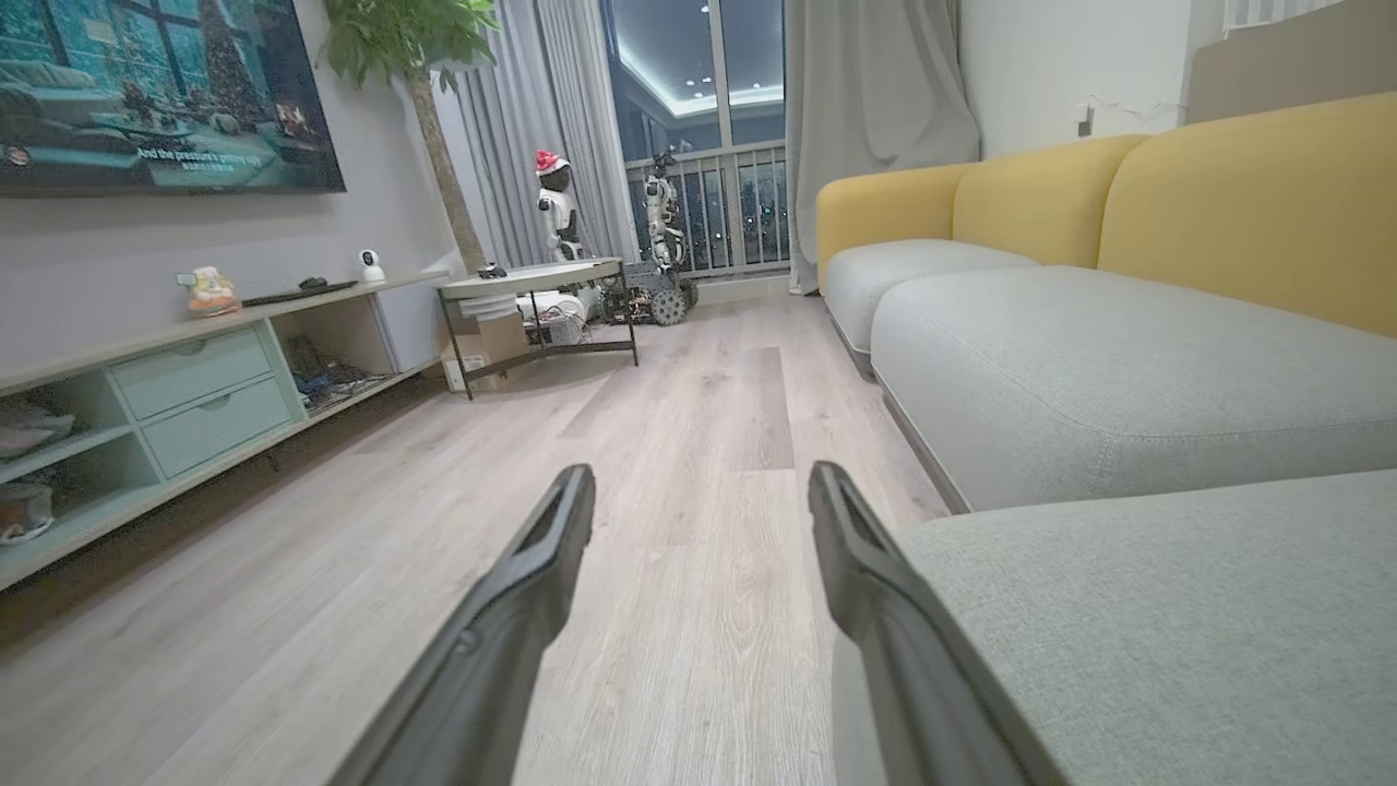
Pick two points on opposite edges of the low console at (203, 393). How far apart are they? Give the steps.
Real size: about 38.2 cm
Endpoints: (169, 328), (239, 461)
Size in the image = sqrt((239 - 169)^2 + (461 - 328)^2) = 150 px
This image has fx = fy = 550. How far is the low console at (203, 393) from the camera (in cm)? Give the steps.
Depth = focal length * real size / size in the image = 550 * 38.2 / 150 = 140.1 cm
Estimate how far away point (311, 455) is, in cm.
187.1
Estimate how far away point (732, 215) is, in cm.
373.4
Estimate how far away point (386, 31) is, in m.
2.355
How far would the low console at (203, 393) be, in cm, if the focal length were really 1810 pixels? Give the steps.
Depth = focal length * real size / size in the image = 1810 * 38.2 / 150 = 460.9 cm
